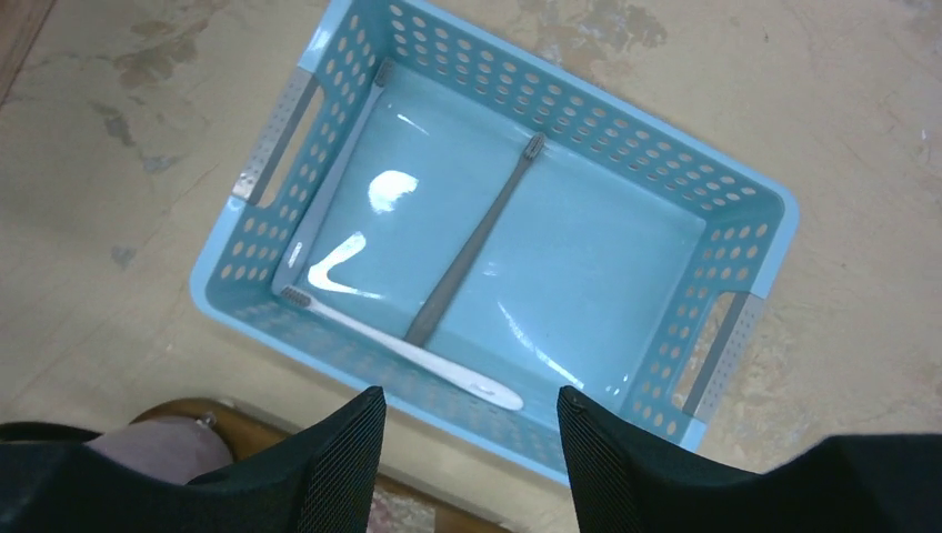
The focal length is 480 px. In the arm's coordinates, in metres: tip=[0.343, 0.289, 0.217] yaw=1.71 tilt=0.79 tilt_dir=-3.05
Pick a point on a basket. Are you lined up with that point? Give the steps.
Basket: pixel (645, 228)
Where the gripper would land, going straight down: (460, 337)
Offset right in the image ≈ 0.138 m
Offset up in the image ≈ 0.079 m
Image right, in the arm's axes = (cos(yaw), sin(yaw)) = (cos(1.71), sin(1.71)) = (-0.139, 0.990)
Image up, in the arm's axes = (-sin(yaw), cos(yaw)) = (-0.990, -0.139)
Move = offset right × image right + offset up × image up = 0.138 × (-0.139, 0.990) + 0.079 × (-0.990, -0.139) = (-0.097, 0.126) m
New position = tip + move = (0.343, 0.289) + (-0.097, 0.126) = (0.246, 0.415) m
Distance to move = √((-0.097)² + 0.126²) = 0.159 m
Lined up (within 0.02 m)? 0.159 ≥ 0.02, so no
